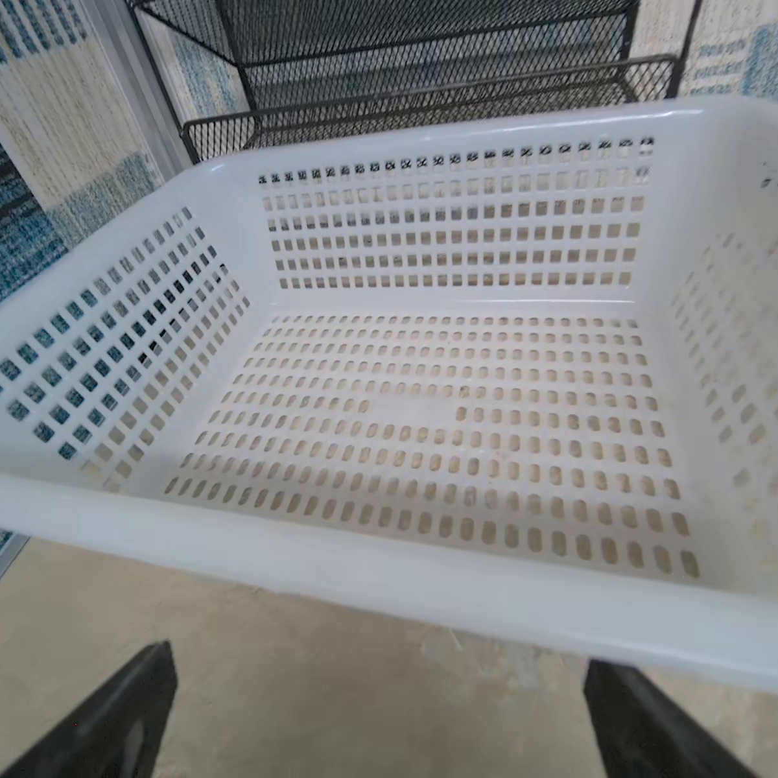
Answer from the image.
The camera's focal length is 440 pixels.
If you want to line up with the white basket at [587, 382], is it a left or a right move?
Right.
How far should the end effector advance along its axis to be level with the white basket at [587, 382]?
About 0.153 m.
